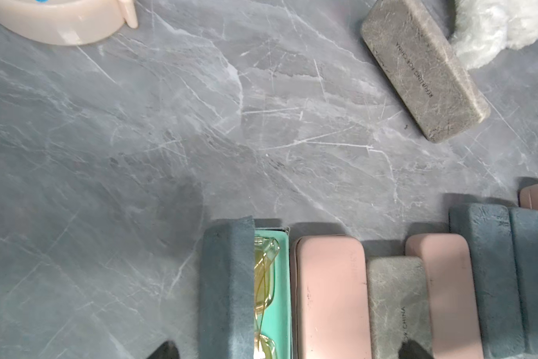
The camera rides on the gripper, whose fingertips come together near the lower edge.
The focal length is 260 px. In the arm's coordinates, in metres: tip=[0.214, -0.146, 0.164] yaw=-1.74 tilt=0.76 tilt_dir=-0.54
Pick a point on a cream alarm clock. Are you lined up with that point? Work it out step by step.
Cream alarm clock: pixel (63, 6)
Going straight down, the gripper lands at: (257, 318)
Error right in the picture ≈ -0.151 m
Error up in the picture ≈ 0.217 m
Picture right, in the arm's axes = (cos(yaw), sin(yaw)) = (cos(-1.74), sin(-1.74)) = (-0.168, -0.986)
Picture up, in the arm's axes = (-sin(yaw), cos(yaw)) = (0.986, -0.168)
Move = error right · picture right + error up · picture up = -0.151 · (-0.168, -0.986) + 0.217 · (0.986, -0.168) = (0.239, 0.112) m
New position = tip + move = (0.214, -0.146) + (0.239, 0.112) = (0.453, -0.034) m
Length of the move = √(0.239² + 0.112²) = 0.264 m
Lined up (within 0.02 m)? 0.264 ≥ 0.02, so no
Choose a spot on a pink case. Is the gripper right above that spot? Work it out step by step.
Pink case: pixel (334, 354)
Going straight down, the gripper lands at: (257, 318)
Error right in the picture ≈ 0.078 m
Error up in the picture ≈ -0.038 m
Picture right, in the arm's axes = (cos(yaw), sin(yaw)) = (cos(-1.74), sin(-1.74)) = (-0.168, -0.986)
Picture up, in the arm's axes = (-sin(yaw), cos(yaw)) = (0.986, -0.168)
Move = error right · picture right + error up · picture up = 0.078 · (-0.168, -0.986) + (-0.038) · (0.986, -0.168) = (-0.051, -0.071) m
New position = tip + move = (0.214, -0.146) + (-0.051, -0.071) = (0.163, -0.217) m
Length of the move = √((-0.051)² + (-0.071)²) = 0.087 m
Lined up (within 0.02 m)? 0.087 ≥ 0.02, so no
